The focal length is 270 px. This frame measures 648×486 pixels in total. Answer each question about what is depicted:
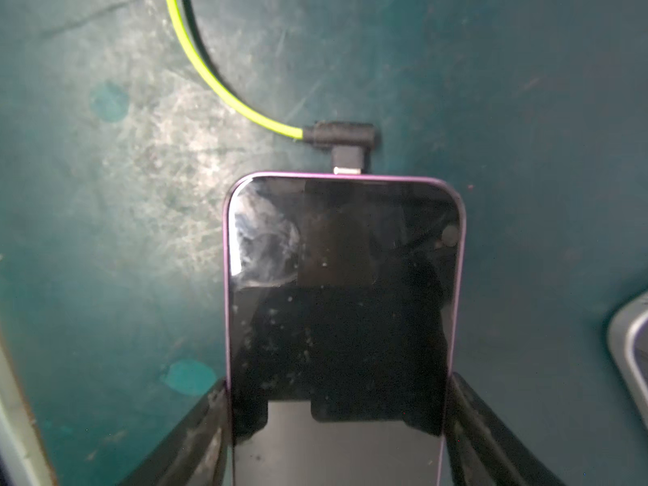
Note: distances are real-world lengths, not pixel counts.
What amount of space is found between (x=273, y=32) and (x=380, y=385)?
0.337ft

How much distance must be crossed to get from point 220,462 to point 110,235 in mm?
74

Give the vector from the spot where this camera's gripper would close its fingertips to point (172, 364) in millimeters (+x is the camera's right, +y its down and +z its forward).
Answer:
(-57, -8, 4)

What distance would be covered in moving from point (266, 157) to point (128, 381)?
9.0 centimetres

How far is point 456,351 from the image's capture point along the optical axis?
100mm

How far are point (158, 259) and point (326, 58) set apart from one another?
0.268 feet

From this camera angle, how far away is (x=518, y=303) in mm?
98

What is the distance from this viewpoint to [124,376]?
0.101 meters

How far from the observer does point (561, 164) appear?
0.293 ft

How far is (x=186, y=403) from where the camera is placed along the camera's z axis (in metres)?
0.103

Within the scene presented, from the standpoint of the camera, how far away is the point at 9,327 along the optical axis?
3.80 inches

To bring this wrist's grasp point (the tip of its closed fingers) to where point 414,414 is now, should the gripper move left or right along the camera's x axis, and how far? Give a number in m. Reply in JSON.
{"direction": "right", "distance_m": 0.024}

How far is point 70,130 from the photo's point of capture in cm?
8.6

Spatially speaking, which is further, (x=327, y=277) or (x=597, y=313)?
(x=597, y=313)

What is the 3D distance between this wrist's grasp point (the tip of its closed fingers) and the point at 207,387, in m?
0.046

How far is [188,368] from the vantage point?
100 millimetres

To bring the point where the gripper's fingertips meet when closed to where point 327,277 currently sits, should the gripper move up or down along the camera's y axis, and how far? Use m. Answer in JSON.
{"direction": "up", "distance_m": 0.040}

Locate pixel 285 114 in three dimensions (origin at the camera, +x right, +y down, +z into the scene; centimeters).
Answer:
(-1.2, -3.8, 8.6)

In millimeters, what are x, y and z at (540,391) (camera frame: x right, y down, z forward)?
(84, 54, 104)

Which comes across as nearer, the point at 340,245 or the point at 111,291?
the point at 340,245

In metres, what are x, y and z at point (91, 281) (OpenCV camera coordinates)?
(-0.078, 0.012, 0.094)

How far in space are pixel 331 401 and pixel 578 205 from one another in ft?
0.337

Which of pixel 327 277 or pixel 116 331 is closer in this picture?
pixel 327 277

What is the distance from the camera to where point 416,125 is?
0.086 meters
